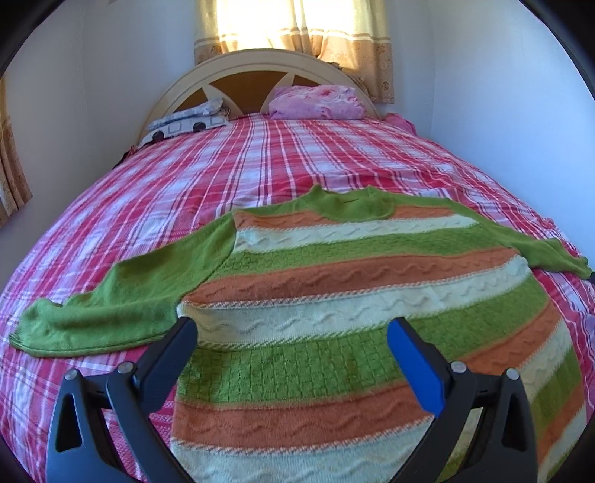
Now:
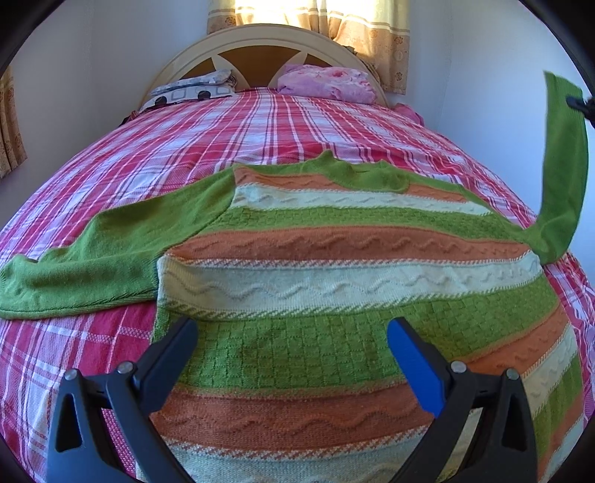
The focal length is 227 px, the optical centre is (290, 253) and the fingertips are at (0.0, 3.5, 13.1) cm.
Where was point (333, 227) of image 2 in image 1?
[319, 266]
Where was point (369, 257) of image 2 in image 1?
[351, 288]
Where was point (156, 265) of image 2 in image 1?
[176, 310]
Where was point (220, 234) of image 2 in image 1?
[226, 279]
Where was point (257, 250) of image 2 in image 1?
[257, 292]
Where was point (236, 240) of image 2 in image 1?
[240, 284]
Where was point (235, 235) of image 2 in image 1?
[238, 280]
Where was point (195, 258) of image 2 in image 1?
[207, 302]
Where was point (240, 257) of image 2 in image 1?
[243, 299]
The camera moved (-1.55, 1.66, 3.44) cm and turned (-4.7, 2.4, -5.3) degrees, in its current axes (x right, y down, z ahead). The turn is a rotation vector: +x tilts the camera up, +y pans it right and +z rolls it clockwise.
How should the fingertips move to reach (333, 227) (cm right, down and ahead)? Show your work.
Match in image 1: (319, 266)
Lens distortion: small
Without the rotation = (319, 266) rotated by (4.7, -2.4, 5.3) degrees = (309, 250)
Disparity in x = 309 - 333 = -24 px
Pixels from centre = 309 - 290 = 19 px
Depth = (focal length × move right - pixels from centre × move ahead) / disparity = (227 × (-1.55) - 19 × 3.44) / (-24) = (-351.85 - 65.36) / (-24) = -417.21 / (-24) = 17.4 cm
Right of the camera = (x - centre x) × depth / focal length = (333 - 290) × 17.4 / 227 = 3.3 cm
Down from the camera = (y - centre y) × depth / focal length = (227 - 253) × 17.4 / 227 = -2.0 cm
From the fingertips = (right, down, depth) - fingertips = (3.3, -2.0, 17.4) - (0.0, 3.5, 13.1) = (3.3, -5.5, 4.3) cm
Between the fingers? no
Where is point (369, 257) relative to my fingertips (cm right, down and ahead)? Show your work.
Match in image 1: (351, 288)
Lens distortion: small
Without the rotation = (351, 288) rotated by (4.7, -2.4, 5.3) degrees = (338, 274)
Disparity in x = 338 - 369 = -31 px
Pixels from centre = 338 - 290 = 48 px
Depth = (focal length × move right - pixels from centre × move ahead) / disparity = (227 × (-1.55) - 48 × 3.44) / (-31) = (-351.85 - 165.12) / (-31) = -516.97 / (-31) = 16.7 cm
Right of the camera ≈ 6.0 cm
Down from the camera ≈ 0.3 cm
From the fingertips = (right, down, depth) - fingertips = (6.0, 0.3, 16.7) - (0.0, 3.5, 13.1) = (6.0, -3.2, 3.6) cm
Between the fingers? no
